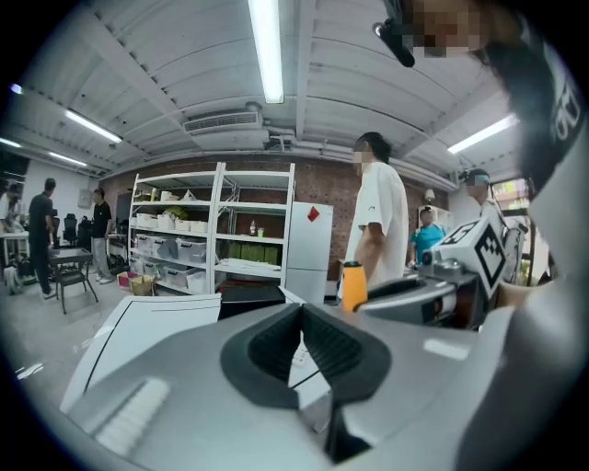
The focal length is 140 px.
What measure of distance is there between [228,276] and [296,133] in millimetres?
2684

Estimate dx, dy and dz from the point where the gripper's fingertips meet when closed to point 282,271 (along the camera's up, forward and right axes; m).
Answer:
(-0.395, 1.569, -0.187)

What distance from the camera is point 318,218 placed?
5.705ft

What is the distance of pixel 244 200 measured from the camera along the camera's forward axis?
93.00 inches

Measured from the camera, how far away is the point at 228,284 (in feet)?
6.482

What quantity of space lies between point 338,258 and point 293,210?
1.299 meters

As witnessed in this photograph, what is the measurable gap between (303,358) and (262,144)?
269.7 cm

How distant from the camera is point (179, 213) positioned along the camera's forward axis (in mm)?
1876

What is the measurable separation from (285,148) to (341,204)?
141.8cm

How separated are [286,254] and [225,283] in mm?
1199

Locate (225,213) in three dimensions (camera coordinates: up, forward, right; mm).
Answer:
(389, 2313, -1296)

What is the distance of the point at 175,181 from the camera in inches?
74.67

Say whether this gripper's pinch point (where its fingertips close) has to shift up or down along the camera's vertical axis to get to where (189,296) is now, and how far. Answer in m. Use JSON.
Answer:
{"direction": "down", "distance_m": 0.229}

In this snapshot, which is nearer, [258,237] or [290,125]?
[258,237]

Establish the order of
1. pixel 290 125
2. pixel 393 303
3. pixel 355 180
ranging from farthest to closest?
pixel 355 180 → pixel 290 125 → pixel 393 303

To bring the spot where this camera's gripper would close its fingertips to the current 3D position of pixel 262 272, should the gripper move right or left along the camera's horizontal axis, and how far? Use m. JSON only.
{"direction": "left", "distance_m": 0.451}

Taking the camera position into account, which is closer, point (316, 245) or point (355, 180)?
point (316, 245)

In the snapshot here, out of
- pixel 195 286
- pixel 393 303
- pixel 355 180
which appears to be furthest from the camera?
pixel 355 180

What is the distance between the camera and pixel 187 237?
2.030 meters

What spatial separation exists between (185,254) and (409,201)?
13.404 feet

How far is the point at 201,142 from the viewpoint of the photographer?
6.275 ft

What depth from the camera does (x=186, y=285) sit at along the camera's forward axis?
165.9cm

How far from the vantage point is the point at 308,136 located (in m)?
2.255

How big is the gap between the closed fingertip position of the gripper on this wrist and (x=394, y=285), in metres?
0.127

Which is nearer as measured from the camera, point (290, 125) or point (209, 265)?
point (209, 265)

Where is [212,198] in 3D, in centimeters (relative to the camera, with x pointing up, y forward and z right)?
(50.4, 167.5, -115.0)

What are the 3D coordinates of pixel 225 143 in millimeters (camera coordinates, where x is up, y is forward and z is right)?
(1621, 2013, -1266)
